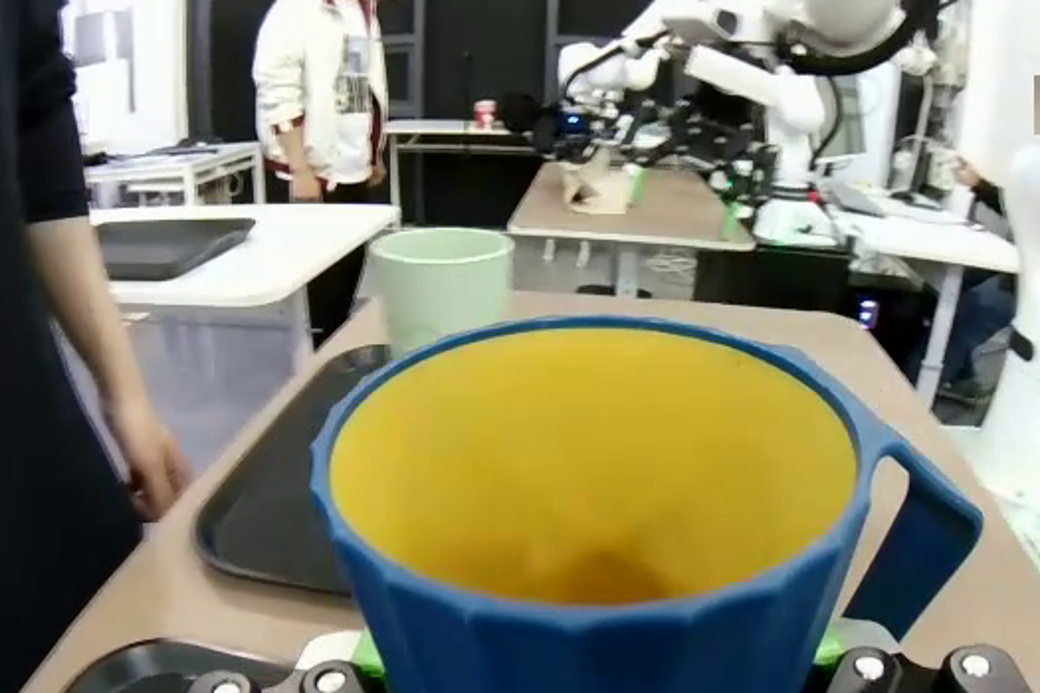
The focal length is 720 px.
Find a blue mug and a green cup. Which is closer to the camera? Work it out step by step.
Blue mug: pixel (597, 517), depth ≈ 13.9 cm
Green cup: pixel (438, 280), depth ≈ 41.5 cm
Depths: 13.9 < 41.5
Answer: blue mug
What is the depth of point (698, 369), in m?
0.125
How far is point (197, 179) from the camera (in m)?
3.281
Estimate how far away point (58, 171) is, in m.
0.449
